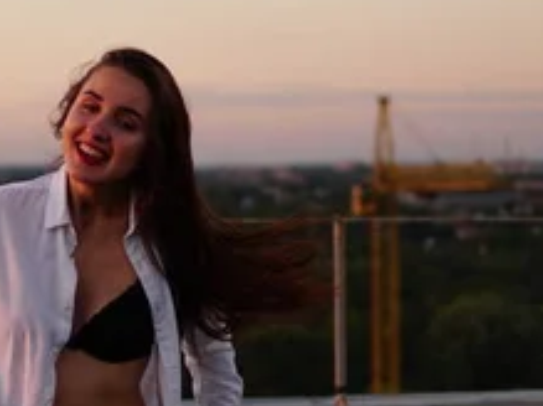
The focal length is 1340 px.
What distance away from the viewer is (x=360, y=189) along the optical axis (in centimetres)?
5577

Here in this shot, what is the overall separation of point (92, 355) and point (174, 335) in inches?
6.1

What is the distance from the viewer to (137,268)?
2.33 metres

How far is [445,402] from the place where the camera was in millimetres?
5184

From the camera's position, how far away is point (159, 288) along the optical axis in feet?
7.69

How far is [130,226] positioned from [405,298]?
33.2m

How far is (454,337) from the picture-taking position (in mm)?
24009

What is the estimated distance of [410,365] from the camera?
1354 inches

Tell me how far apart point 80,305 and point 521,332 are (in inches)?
629

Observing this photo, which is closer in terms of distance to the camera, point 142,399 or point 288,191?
point 142,399

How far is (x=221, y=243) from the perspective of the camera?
2.51 meters

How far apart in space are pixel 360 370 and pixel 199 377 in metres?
37.3

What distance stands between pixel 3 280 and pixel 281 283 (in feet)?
2.04

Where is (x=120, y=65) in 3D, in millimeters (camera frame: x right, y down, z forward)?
(-259, -237, 2295)

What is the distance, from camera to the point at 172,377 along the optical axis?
231 cm

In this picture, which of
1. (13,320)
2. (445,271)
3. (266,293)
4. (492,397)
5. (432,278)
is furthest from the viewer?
(432,278)

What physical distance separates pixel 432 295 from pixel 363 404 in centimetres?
2291

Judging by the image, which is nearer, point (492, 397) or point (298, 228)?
point (298, 228)

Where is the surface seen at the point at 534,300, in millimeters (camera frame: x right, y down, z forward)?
(2901, 1092, 15489)

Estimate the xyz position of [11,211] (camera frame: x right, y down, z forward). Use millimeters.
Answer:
(-437, 15, 2232)

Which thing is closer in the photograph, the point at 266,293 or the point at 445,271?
the point at 266,293

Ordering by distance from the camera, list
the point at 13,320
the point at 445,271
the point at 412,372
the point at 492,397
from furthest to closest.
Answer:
the point at 412,372 > the point at 445,271 > the point at 492,397 > the point at 13,320

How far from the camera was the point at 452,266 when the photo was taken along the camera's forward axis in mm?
15376
